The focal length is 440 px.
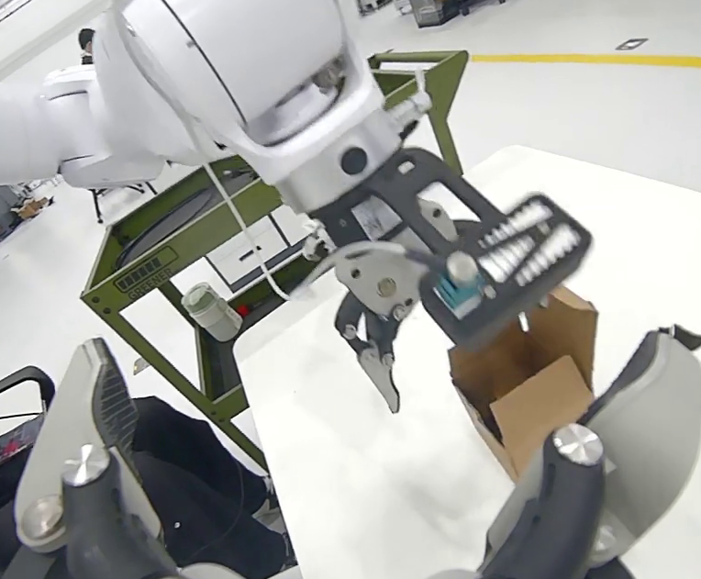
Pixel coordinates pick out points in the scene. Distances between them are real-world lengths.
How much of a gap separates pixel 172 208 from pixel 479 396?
2.721 feet

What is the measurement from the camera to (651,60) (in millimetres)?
2203

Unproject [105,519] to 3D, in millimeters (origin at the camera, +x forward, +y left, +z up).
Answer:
(68, 41, -38)

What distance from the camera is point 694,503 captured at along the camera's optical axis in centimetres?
30.7

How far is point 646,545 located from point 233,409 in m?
0.700

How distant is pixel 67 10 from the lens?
213.87 inches

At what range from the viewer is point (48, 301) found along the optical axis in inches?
119.20

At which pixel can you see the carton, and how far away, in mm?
[537,390], 321 mm

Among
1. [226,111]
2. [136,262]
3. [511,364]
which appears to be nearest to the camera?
[226,111]

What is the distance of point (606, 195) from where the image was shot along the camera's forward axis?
0.583 metres

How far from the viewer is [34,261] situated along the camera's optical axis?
3842mm

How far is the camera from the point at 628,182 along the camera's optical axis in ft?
1.902

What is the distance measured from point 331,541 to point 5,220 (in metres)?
5.430

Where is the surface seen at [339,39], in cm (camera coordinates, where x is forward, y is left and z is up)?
(22.3, 0.8, 12.3)

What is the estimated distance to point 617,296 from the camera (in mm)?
466

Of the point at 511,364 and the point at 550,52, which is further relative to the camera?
the point at 550,52

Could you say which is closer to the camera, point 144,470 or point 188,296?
point 144,470

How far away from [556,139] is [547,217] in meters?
2.155
